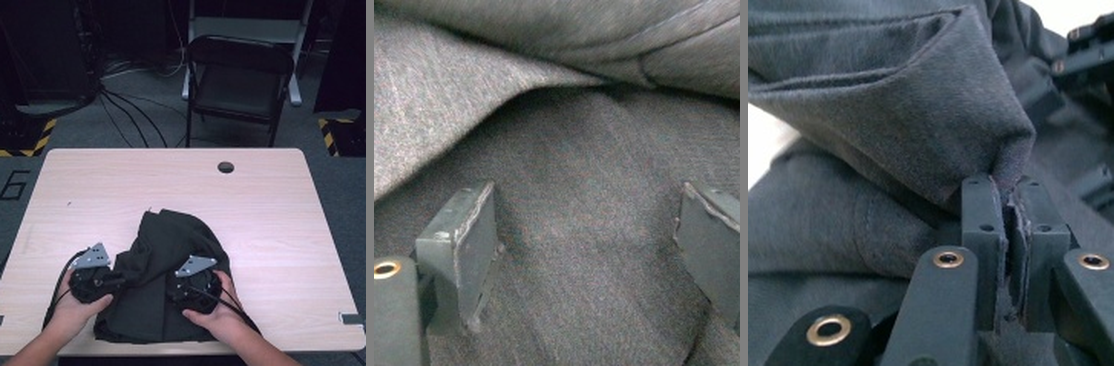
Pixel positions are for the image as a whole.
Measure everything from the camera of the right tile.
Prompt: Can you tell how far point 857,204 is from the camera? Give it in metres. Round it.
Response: 0.15 metres

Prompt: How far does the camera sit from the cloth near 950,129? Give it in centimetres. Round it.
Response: 11 centimetres

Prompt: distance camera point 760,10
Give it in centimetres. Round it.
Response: 12 centimetres

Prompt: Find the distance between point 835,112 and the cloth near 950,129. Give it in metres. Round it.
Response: 0.03 metres

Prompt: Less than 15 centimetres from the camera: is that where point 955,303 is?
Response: Yep

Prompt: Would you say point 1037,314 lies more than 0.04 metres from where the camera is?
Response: Yep

